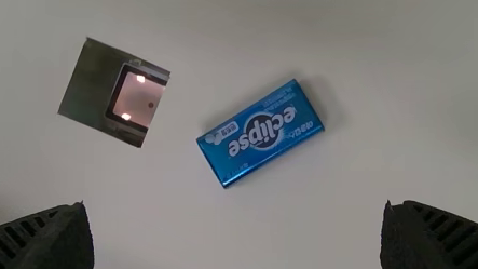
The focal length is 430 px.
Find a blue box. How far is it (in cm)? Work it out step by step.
Pixel: (282, 120)
Edge pixels: (209, 162), (309, 103)
Apparent size = √((309 - 209)² + (162 - 103)²) = 116 px
Physical size ≈ 7.5 cm
Distance from the camera = focal length · physical size / apparent size = 430 · 7.5 / 116 = 27.8 cm
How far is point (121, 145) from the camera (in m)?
0.31
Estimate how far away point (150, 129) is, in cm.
30.7
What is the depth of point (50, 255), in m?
0.09
